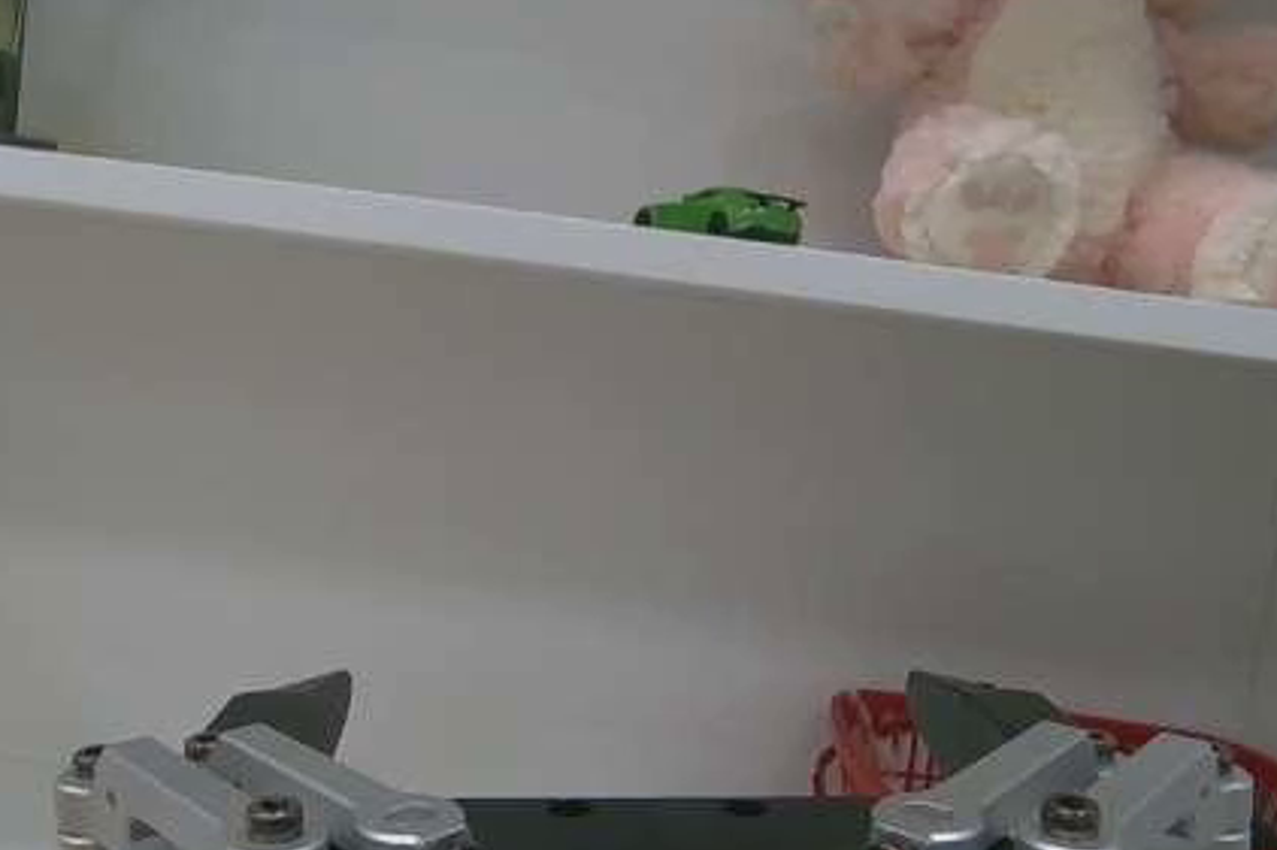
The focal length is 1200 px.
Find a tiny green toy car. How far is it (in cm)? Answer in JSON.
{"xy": [721, 216], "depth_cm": 48.3}
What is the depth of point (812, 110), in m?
0.663
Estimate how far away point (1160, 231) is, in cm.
51.1
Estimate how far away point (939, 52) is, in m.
0.563
